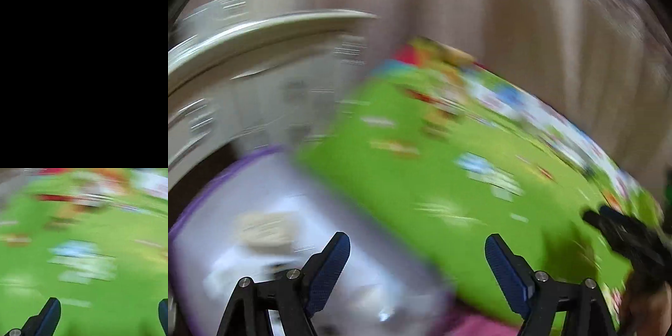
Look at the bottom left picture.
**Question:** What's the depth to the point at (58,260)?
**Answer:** 25.2 cm

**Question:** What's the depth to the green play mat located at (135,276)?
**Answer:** 20.7 cm

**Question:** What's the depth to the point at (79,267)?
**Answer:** 23.5 cm

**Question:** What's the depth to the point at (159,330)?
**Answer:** 14.6 cm

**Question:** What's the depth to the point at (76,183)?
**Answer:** 38.7 cm

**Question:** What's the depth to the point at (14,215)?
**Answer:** 31.8 cm

